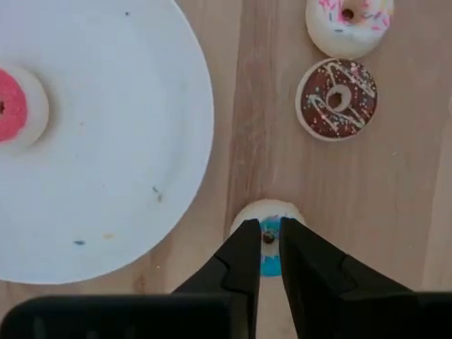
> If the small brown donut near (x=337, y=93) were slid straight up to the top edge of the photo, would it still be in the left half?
no
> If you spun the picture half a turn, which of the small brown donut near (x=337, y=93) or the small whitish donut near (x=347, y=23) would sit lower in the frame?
the small whitish donut
